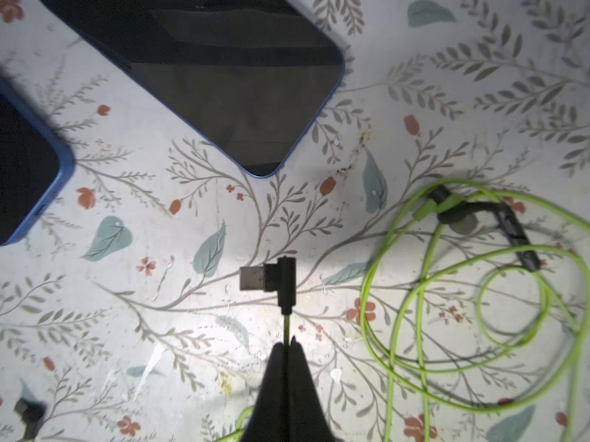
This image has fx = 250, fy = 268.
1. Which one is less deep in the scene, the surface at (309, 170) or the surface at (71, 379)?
The surface at (309, 170)
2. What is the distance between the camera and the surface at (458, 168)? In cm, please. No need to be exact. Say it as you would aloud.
Thirteen centimetres
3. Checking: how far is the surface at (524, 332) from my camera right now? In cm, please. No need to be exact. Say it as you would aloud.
Fourteen centimetres
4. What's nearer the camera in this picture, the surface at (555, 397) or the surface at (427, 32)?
The surface at (427, 32)
